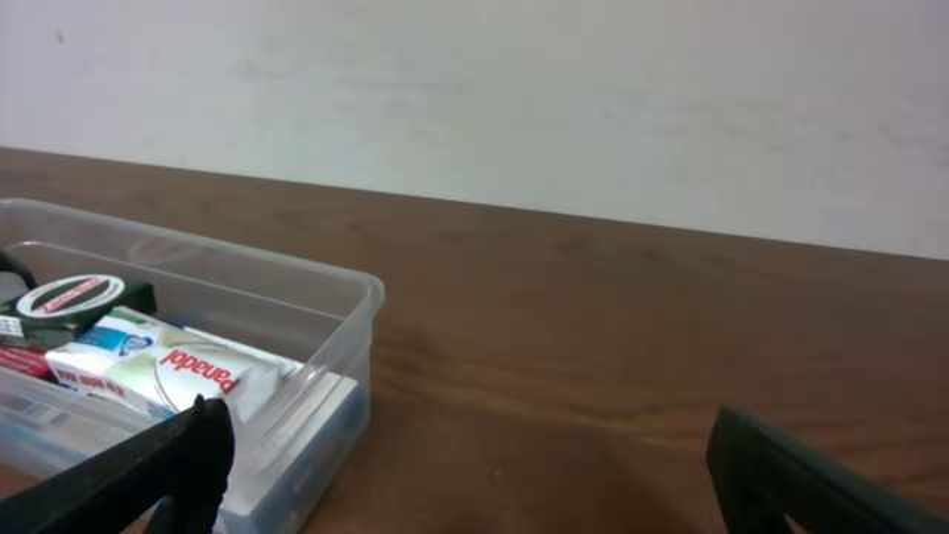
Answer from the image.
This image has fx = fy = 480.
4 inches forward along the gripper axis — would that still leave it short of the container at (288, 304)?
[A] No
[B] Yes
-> [B]
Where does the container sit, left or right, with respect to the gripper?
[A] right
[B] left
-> [B]
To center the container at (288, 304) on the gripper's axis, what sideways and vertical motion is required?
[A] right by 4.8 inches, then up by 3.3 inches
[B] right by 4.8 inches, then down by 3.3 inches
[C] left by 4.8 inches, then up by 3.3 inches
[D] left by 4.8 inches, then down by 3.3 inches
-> [D]
